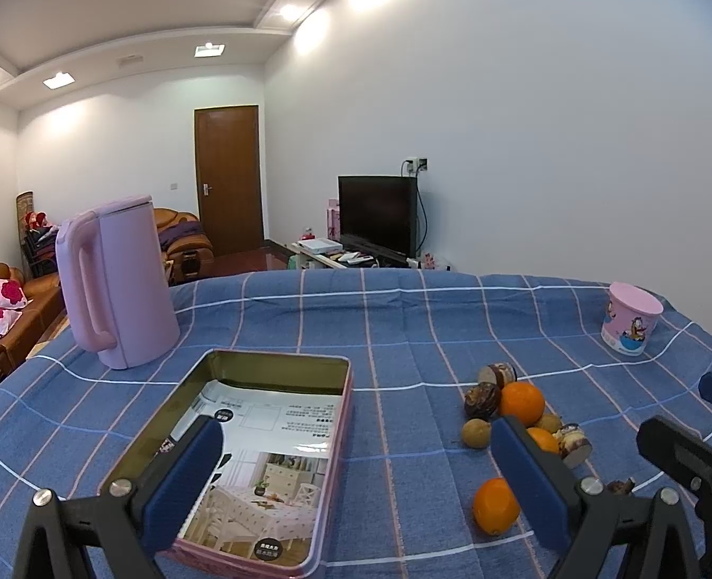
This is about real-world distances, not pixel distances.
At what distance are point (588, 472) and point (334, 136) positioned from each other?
8.803ft

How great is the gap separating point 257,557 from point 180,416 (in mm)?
150

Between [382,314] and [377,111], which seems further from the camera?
[377,111]

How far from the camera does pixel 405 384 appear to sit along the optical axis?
0.324 m

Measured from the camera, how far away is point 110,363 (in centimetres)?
33.7

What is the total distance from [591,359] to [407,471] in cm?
32.0

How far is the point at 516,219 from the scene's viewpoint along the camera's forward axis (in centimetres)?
125.9

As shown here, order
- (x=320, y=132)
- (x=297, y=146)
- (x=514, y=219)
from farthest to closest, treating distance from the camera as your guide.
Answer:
(x=297, y=146), (x=320, y=132), (x=514, y=219)

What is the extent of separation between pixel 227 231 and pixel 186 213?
702 mm

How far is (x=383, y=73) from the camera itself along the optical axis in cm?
178.1

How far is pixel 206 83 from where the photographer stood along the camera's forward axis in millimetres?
3337

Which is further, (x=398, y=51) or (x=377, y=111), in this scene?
(x=377, y=111)

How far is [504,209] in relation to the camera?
131.0cm

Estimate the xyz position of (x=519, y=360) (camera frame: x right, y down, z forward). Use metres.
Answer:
(0.205, 0.084, 0.361)

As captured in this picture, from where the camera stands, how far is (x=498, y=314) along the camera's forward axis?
447mm

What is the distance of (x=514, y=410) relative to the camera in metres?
0.247

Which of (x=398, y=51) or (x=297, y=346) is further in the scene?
(x=398, y=51)

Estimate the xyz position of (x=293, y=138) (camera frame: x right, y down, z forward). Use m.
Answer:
(-0.657, -1.628, 3.160)

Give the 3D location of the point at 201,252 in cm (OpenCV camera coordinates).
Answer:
(-153.8, -40.2, 298.2)

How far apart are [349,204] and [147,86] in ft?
11.276

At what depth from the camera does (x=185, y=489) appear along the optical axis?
6.8cm

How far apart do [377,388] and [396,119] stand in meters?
1.879

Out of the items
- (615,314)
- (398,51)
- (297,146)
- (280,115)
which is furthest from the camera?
(280,115)
